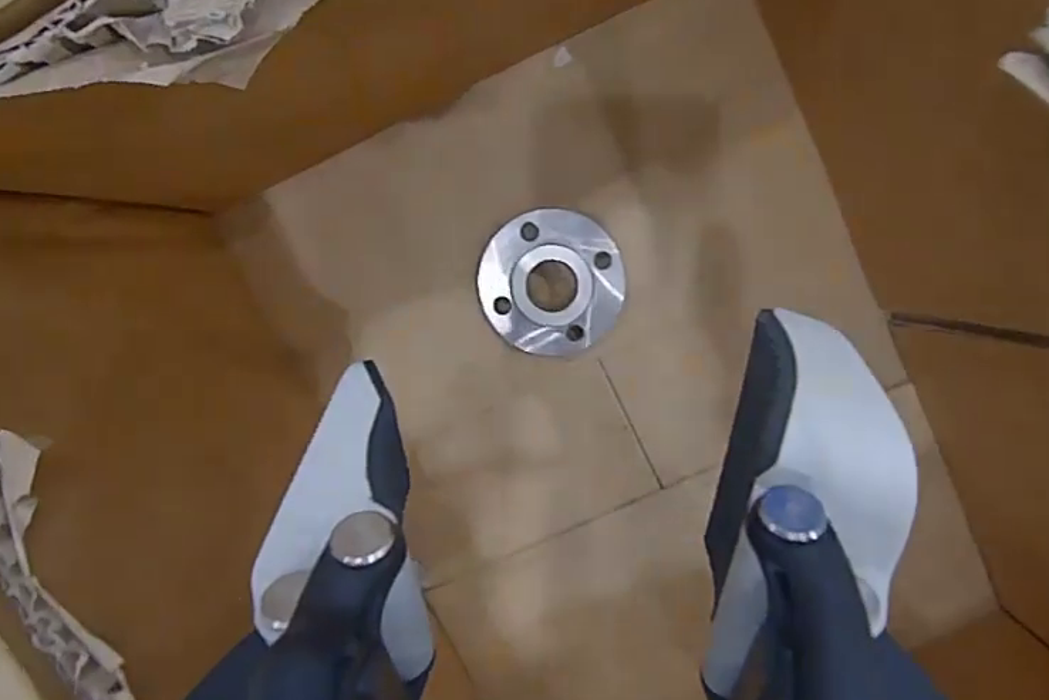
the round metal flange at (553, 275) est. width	5.7 cm
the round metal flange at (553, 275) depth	27.1 cm
